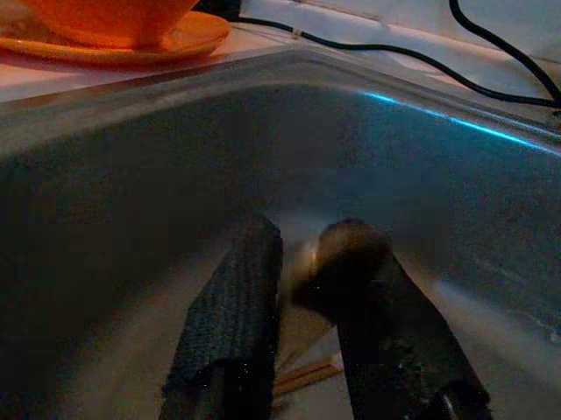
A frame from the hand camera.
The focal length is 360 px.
Operator: Who is nearer to the camera, the point at [206, 102] or the point at [422, 96]?
1) the point at [206, 102] 2) the point at [422, 96]
Robot: 1
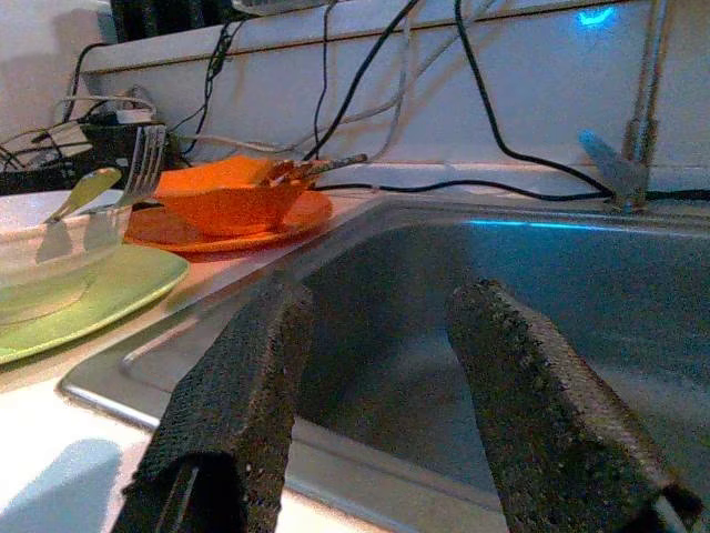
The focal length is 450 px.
Operator: Who is nearer to the camera, the point at [408, 31] or the point at [142, 334]?
1) the point at [142, 334] 2) the point at [408, 31]
Robot: 1
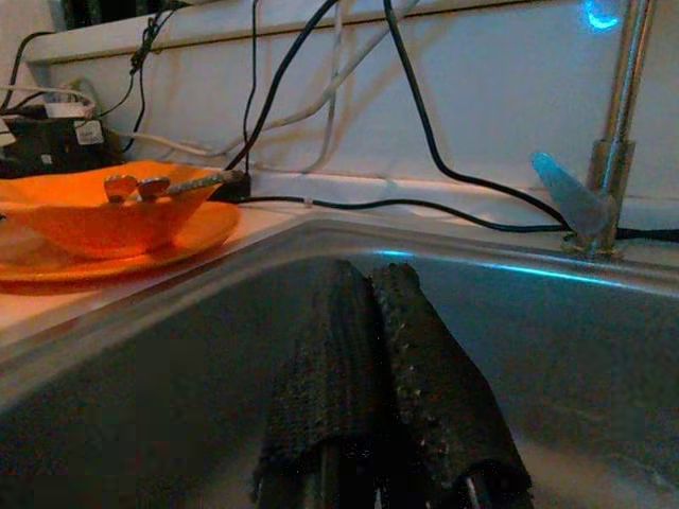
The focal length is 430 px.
Operator: Who is nearer to the camera, the point at [574, 333] or the point at [422, 309]?
1) the point at [422, 309] 2) the point at [574, 333]
Robot: 1
